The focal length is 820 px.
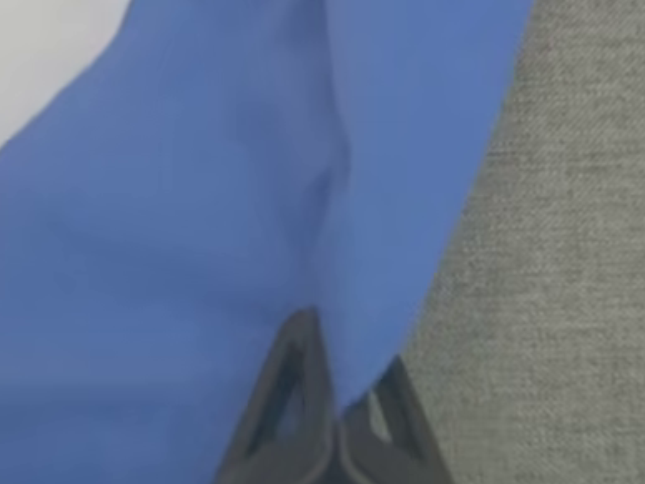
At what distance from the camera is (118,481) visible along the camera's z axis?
0.141 meters

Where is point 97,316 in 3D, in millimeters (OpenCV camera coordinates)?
(-40, 14, 147)

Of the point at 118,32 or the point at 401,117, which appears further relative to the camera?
the point at 118,32

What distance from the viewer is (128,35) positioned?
0.161m

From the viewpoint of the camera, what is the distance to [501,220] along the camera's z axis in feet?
0.485

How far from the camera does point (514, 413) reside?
14.2 centimetres

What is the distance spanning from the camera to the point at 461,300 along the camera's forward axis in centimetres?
14.6

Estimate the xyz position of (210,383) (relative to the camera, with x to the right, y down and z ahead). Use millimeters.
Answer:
(-19, 24, 140)

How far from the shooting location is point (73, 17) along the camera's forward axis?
0.539 ft

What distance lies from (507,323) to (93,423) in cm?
7.4

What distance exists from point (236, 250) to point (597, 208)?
6.4 cm

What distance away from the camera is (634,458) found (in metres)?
0.139

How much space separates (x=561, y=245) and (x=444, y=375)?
3.1cm

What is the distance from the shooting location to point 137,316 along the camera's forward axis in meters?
0.146

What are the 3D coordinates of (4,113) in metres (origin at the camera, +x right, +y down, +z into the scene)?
(-0.062, -0.025, 0.160)

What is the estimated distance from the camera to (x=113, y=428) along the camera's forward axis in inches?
5.54

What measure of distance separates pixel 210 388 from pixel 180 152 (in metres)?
0.044

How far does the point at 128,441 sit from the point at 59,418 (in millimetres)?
13

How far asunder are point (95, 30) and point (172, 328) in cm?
6.2

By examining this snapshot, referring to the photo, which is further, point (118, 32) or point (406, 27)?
point (118, 32)
